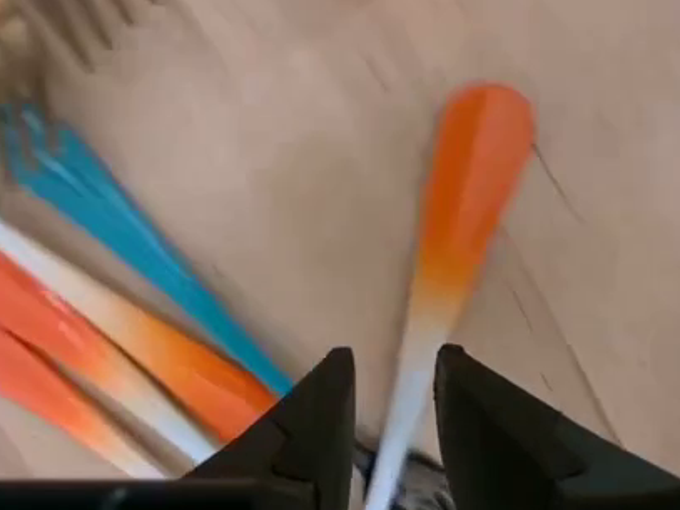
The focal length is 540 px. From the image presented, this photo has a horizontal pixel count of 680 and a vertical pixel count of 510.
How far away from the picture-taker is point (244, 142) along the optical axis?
4.85 inches

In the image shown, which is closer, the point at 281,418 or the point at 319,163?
the point at 281,418

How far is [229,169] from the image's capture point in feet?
0.407

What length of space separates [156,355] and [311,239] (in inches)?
1.81

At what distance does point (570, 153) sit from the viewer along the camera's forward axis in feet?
0.392

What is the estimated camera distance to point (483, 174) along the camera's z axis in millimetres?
118

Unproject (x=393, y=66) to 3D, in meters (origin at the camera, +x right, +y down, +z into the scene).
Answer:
(0.012, -0.041, 0.119)

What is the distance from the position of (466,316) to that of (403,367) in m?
0.019

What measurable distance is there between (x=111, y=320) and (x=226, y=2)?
0.077 metres

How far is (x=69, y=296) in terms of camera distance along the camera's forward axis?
0.422 feet

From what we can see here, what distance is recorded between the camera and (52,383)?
0.428 ft

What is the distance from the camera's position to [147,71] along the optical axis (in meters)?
0.122

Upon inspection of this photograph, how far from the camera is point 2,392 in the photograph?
13.3cm

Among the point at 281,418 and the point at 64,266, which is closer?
the point at 281,418

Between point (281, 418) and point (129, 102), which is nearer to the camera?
point (281, 418)

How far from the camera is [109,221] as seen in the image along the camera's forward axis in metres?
0.126

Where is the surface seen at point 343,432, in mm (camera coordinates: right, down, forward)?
(0, 25, 76)

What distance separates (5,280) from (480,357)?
11.3 cm

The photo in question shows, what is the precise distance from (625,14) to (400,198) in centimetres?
6.2

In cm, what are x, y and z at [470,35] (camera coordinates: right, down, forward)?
(2.8, -4.7, 11.8)

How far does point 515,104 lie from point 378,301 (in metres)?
0.053
